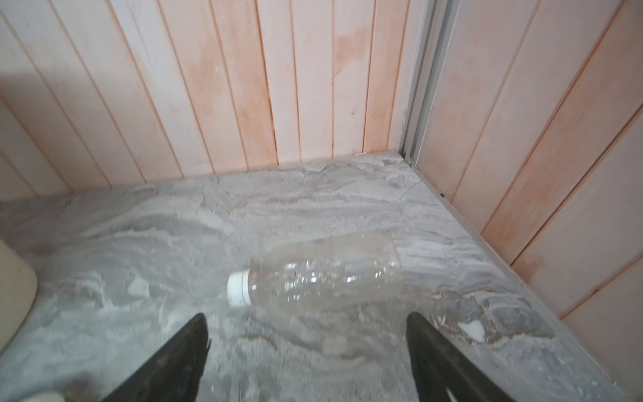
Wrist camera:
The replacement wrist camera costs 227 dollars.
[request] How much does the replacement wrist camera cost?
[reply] 227 dollars
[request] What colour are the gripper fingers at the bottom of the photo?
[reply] Black or dark grey
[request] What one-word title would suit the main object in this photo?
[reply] Bottle
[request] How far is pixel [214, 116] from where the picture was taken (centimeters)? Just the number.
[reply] 42.0
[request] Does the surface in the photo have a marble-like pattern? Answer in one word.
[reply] Yes
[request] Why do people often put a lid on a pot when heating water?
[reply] A lid keeps heat in, so the water boils sooner.
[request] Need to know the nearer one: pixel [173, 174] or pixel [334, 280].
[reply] pixel [334, 280]
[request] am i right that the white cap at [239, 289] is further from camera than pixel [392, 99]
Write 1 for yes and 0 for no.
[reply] 0
